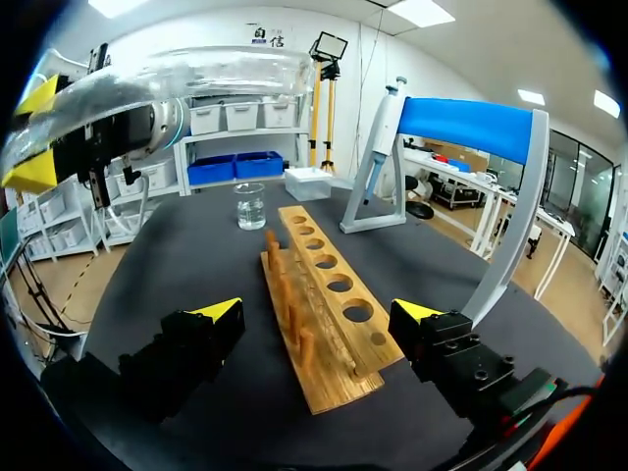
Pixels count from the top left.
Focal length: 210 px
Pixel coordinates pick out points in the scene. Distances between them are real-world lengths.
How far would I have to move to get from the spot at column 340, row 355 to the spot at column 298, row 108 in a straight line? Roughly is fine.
about 89 in
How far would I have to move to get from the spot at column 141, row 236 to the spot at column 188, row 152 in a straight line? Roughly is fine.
about 67 in
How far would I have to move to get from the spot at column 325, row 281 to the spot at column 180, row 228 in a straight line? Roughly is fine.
about 16 in
